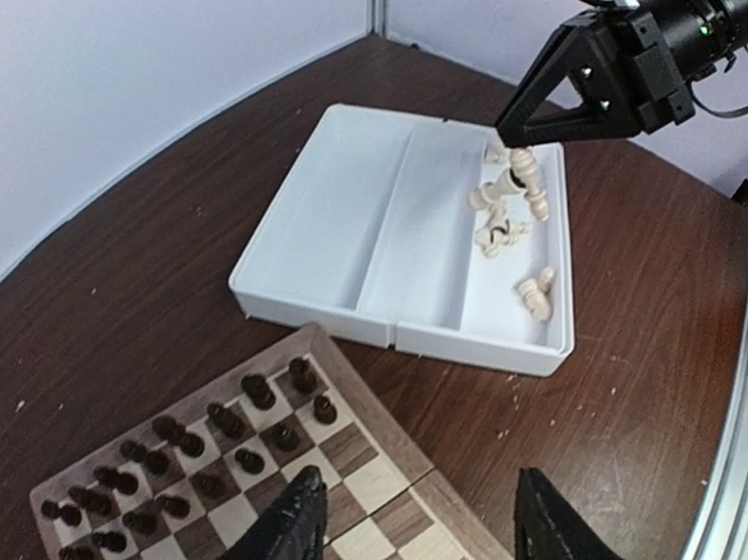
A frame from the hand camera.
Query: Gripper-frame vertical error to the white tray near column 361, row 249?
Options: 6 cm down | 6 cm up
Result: 6 cm down
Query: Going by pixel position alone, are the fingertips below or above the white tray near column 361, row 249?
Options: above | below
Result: below
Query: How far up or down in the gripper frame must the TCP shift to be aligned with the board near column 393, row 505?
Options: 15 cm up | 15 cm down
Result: 15 cm down
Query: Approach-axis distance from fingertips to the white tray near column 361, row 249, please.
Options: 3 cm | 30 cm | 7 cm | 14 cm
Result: 30 cm
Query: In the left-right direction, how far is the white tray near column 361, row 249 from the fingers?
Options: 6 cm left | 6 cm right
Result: 6 cm left
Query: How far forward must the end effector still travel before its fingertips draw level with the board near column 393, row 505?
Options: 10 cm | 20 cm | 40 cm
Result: 10 cm
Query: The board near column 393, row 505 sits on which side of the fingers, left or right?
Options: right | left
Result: left
